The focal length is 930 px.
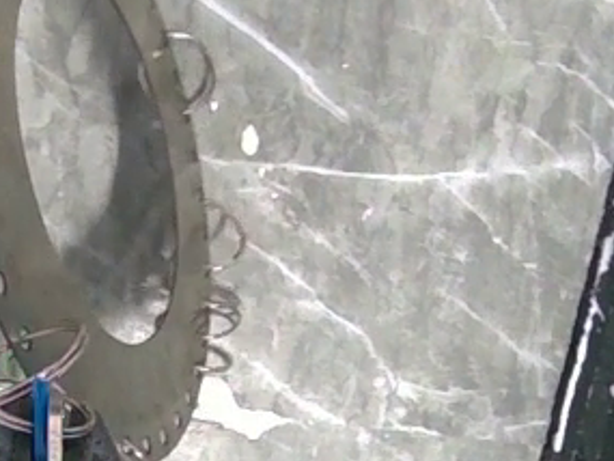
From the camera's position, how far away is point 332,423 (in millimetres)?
308

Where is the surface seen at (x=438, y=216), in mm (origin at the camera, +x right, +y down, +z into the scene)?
(40, -4, 317)

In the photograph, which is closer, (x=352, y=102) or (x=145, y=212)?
(x=145, y=212)

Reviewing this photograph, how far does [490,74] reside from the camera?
0.32 meters

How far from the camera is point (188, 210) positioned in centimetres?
27.0

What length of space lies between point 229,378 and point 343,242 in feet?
0.18

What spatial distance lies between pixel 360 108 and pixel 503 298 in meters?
0.08

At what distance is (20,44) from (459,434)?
0.640ft

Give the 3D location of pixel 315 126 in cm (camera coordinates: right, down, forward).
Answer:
(0.1, -3.1, 29.4)

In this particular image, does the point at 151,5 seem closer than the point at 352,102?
Yes

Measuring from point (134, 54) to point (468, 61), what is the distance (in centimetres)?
11.0

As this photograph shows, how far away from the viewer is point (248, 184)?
0.29 metres

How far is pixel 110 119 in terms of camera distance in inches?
10.37

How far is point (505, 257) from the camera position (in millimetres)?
331

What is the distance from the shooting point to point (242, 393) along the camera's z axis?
29.2 cm

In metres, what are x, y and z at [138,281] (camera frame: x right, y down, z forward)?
(-0.050, 0.015, 0.272)

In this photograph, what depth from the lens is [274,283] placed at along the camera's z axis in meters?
0.29

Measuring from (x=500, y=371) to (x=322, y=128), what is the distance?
0.356ft

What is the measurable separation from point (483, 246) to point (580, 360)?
60 millimetres

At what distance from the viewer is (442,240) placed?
319 mm
